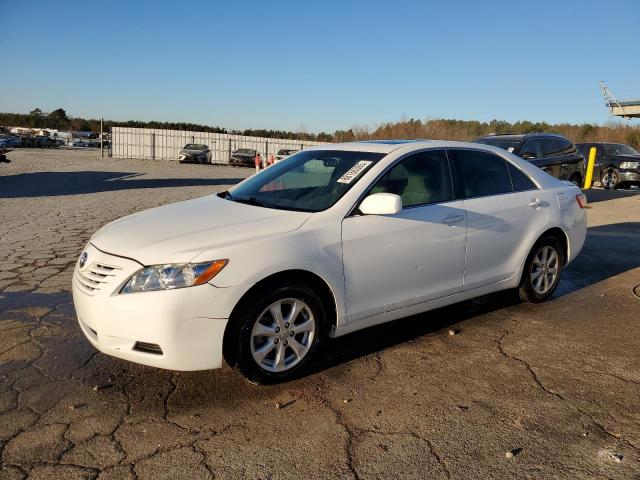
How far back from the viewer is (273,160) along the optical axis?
16484mm

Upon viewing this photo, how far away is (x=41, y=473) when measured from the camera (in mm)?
2553

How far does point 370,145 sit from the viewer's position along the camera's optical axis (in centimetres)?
452

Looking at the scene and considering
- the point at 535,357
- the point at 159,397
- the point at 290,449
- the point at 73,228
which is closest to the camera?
the point at 290,449

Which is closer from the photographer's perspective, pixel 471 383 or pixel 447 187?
pixel 471 383

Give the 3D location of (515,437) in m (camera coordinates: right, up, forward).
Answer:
(1.05, -1.06, 2.95)

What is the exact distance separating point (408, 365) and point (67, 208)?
9607 millimetres

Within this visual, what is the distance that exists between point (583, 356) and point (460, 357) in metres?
0.94

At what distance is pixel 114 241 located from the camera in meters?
3.53

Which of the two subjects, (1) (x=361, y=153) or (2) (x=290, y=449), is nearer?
(2) (x=290, y=449)

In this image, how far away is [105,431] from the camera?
2.95m

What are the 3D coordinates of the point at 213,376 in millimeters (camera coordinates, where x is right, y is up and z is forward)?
(-715, -916, 3672)

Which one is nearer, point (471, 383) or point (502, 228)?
point (471, 383)

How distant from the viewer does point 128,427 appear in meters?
2.99

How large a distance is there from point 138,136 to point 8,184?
78.1 feet

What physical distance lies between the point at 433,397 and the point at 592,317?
2.46m

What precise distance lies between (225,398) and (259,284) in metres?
0.74

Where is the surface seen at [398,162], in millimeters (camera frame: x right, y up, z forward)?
(596, 588, 4152)

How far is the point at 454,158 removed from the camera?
4.59 metres

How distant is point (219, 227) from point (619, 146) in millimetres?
19329

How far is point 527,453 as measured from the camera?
2.80 m

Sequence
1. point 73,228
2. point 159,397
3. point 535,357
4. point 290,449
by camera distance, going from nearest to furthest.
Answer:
point 290,449
point 159,397
point 535,357
point 73,228

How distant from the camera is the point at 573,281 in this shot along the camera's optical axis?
630 cm
